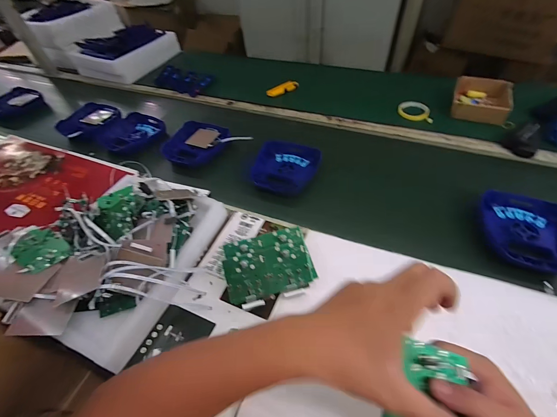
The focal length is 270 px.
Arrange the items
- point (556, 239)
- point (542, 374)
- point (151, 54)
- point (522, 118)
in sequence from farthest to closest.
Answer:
point (151, 54), point (522, 118), point (556, 239), point (542, 374)

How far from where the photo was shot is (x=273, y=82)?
991 millimetres

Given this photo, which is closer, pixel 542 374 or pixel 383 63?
pixel 542 374

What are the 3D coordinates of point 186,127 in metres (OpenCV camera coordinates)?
(-0.285, -0.253, 0.846)

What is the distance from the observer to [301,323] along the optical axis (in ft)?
0.829

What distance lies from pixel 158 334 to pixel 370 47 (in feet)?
6.587

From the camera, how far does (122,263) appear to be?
1.481 feet

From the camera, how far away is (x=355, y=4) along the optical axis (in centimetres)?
165.5

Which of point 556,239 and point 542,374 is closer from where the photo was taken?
point 542,374

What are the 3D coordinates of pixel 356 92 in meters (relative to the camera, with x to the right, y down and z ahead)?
(0.237, -0.356, 0.830)

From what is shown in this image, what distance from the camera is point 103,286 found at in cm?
43.6

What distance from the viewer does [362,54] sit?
182.0cm

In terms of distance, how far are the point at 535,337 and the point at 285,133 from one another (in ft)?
2.417

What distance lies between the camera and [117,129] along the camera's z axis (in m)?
0.869

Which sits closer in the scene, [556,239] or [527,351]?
[527,351]

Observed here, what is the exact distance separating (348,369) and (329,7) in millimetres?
2027

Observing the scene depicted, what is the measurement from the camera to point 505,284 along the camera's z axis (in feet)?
1.579

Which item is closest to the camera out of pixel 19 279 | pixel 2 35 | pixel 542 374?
pixel 542 374

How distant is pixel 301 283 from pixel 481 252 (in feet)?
1.446

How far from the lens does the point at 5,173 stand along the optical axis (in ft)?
2.520

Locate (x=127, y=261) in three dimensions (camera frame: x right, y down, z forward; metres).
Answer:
(-0.253, 0.088, 0.457)

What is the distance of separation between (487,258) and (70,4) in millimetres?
1908

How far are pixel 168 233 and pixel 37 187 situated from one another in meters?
0.501
